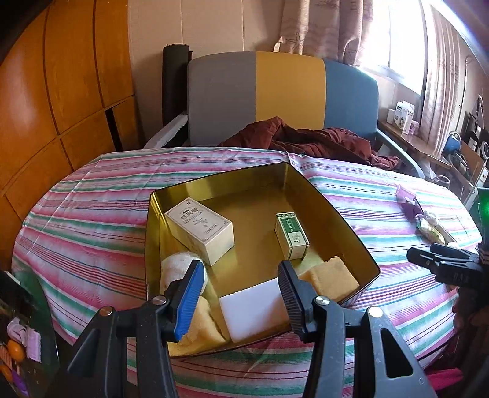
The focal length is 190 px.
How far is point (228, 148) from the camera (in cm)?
53.0
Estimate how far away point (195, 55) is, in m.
0.844
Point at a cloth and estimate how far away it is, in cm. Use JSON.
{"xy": [340, 144], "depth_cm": 57.4}
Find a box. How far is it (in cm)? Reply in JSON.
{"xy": [207, 234], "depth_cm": 23.9}
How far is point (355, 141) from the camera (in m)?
0.565
